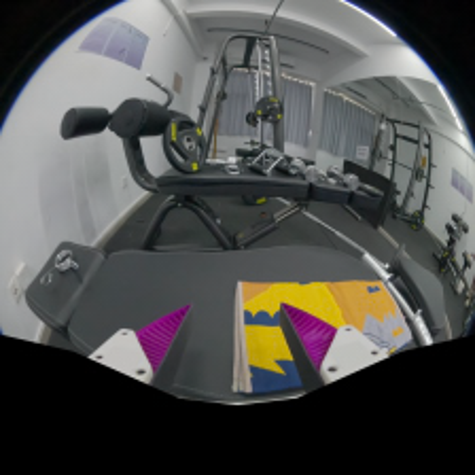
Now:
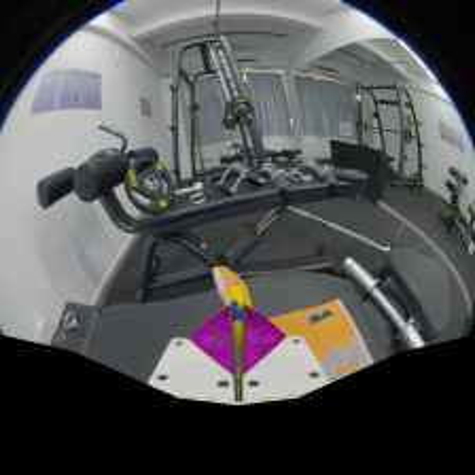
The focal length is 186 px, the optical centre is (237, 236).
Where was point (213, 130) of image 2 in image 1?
[233, 123]
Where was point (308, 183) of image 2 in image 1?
[333, 185]
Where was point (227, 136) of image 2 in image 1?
[246, 132]
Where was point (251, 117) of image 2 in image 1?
[279, 118]
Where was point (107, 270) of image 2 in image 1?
[103, 229]
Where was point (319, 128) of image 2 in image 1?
[335, 146]
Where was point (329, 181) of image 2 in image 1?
[351, 189]
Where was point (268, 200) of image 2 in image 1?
[296, 189]
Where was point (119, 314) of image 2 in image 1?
[136, 259]
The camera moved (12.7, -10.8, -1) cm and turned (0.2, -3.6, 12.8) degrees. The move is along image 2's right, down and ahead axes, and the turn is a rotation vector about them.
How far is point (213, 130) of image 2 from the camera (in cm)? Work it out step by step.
Same point in image 1: (233, 123)
Lens distortion: too large to triangulate
Depth ≈ 389.6 cm
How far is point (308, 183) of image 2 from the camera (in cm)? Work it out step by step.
Same point in image 1: (333, 185)
Lens distortion: too large to triangulate
Depth ≈ 77.5 cm
